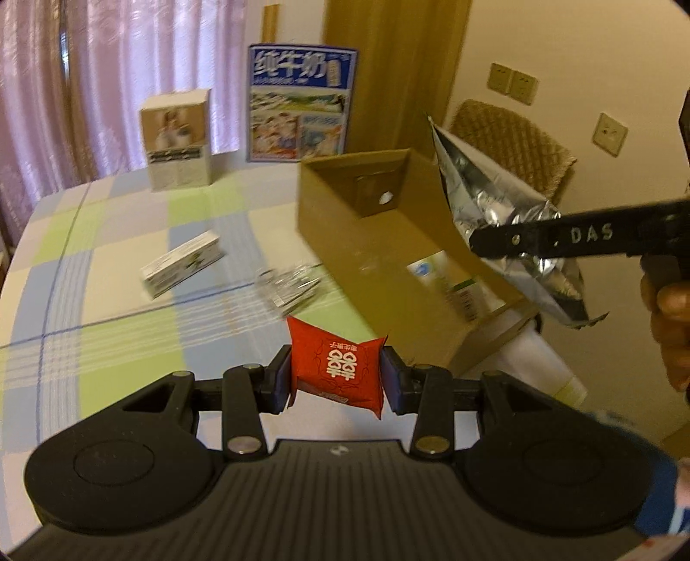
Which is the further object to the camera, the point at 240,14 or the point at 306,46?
the point at 240,14

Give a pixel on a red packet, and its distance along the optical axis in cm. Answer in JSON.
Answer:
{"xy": [339, 368], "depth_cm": 13.0}

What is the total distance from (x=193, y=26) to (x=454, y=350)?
1.444 meters

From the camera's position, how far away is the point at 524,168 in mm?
737

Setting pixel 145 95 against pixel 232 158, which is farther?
pixel 145 95

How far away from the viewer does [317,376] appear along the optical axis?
0.128m

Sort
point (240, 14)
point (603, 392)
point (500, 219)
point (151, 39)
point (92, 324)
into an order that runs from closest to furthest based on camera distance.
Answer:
1. point (500, 219)
2. point (92, 324)
3. point (603, 392)
4. point (151, 39)
5. point (240, 14)

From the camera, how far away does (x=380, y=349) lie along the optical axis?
136mm

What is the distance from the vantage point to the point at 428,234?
21.15 inches

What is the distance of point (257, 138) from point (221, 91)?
2.704 feet

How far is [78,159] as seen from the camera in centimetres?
103.5

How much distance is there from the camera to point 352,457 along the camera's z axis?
0.186 feet

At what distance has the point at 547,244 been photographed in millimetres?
138

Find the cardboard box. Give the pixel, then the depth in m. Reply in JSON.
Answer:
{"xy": [345, 212], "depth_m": 0.354}

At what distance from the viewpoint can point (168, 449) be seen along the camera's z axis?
5.2cm

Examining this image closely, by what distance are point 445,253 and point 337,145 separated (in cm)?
36.2

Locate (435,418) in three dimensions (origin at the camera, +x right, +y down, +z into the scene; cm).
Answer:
(2.2, 3.2, 7.0)

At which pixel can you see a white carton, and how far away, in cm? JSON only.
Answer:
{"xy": [183, 269], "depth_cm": 41.0}

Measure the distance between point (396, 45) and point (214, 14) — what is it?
834mm

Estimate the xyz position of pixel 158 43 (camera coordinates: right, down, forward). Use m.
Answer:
(-0.730, -0.957, 0.894)
